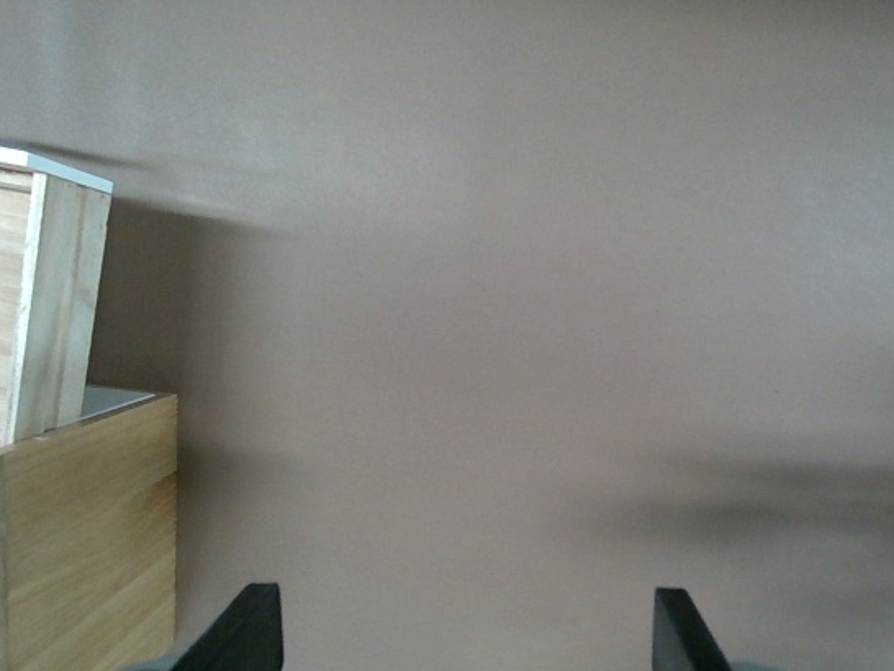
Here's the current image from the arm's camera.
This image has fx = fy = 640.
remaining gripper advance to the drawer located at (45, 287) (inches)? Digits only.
10.5
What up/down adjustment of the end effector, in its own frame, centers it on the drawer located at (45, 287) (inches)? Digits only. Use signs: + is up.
+3.4
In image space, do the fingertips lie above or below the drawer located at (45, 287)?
below
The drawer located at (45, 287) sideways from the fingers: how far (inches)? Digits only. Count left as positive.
+11.7
